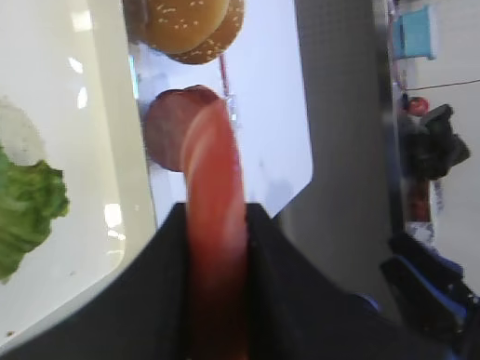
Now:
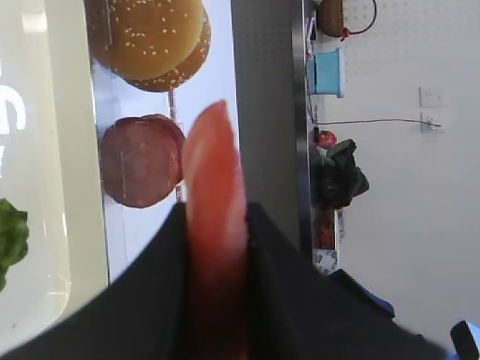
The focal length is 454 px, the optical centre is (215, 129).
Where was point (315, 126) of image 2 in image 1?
[404, 92]
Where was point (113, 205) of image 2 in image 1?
[159, 170]
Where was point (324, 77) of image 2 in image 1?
[412, 39]
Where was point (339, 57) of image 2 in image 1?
[428, 15]
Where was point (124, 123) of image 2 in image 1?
[164, 95]
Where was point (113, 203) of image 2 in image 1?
[159, 168]
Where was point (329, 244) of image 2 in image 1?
[424, 216]
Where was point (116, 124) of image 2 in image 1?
[158, 96]
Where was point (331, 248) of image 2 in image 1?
[426, 221]
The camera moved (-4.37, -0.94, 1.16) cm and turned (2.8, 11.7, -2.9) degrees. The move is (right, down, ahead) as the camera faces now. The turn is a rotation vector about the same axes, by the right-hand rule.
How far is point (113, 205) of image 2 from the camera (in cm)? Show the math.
Match in image 1: (159, 170)
Lens distortion: small
With the camera's turn undone = (159, 170) rotated by (-2.8, -11.7, 2.9) degrees = (58, 190)
Shift in x = 58 - 113 = -55 px
Pixels from centre = 58 - 215 = -157 px
Depth = (focal length × move right - pixels from centre × move ahead) / shift = (454 × (-4.37) - (-157) × 1.16) / (-55) = (-1983.98 - (-182.12)) / (-55) = -1801.86 / (-55) = 32.8 cm
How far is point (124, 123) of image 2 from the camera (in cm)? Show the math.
Match in image 1: (164, 95)
Lens distortion: small
With the camera's turn undone = (164, 95) rotated by (-2.8, -11.7, 2.9) degrees = (68, 111)
Shift in x = 68 - 124 = -56 px
Pixels from centre = 68 - 215 = -147 px
Depth = (focal length × move right - pixels from centre × move ahead) / shift = (454 × (-4.37) - (-147) × 1.16) / (-56) = (-1983.98 - (-170.52)) / (-56) = -1813.46 / (-56) = 32.4 cm
